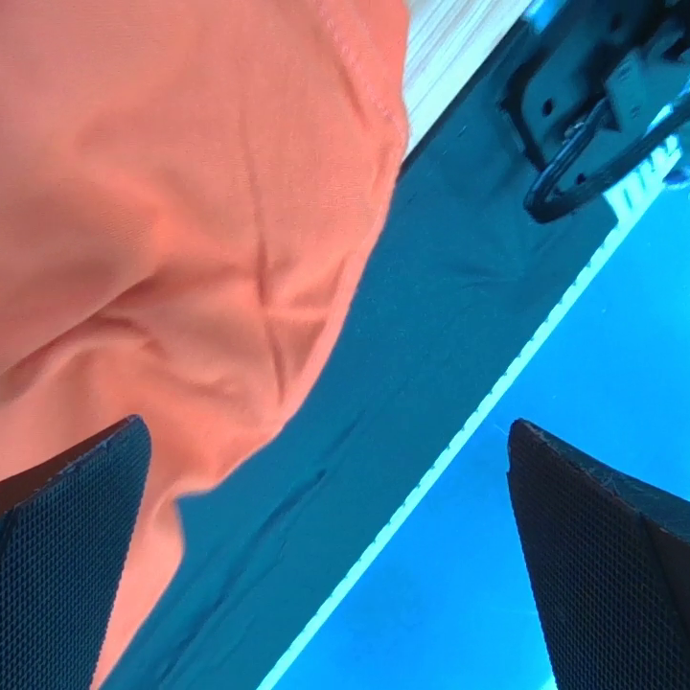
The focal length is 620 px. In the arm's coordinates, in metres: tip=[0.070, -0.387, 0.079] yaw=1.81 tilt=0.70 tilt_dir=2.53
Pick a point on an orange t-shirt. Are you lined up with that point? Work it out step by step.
Orange t-shirt: at (50, 193)
Going straight down, the gripper lands at: (214, 331)
Error right in the image ≈ -0.042 m
Error up in the image ≈ 0.049 m
Image right, in the arm's axes = (cos(yaw), sin(yaw)) = (cos(1.81), sin(1.81)) = (-0.237, 0.972)
Image up, in the arm's axes = (-sin(yaw), cos(yaw)) = (-0.972, -0.237)
Move = error right × image right + error up × image up = -0.042 × (-0.237, 0.972) + 0.049 × (-0.972, -0.237) = (-0.038, -0.052) m
New position = tip + move = (0.070, -0.387) + (-0.038, -0.052) = (0.032, -0.439) m
Distance to move = √((-0.038)² + (-0.052)²) = 0.064 m
Lined up (within 0.02 m)? 0.064 ≥ 0.02, so no
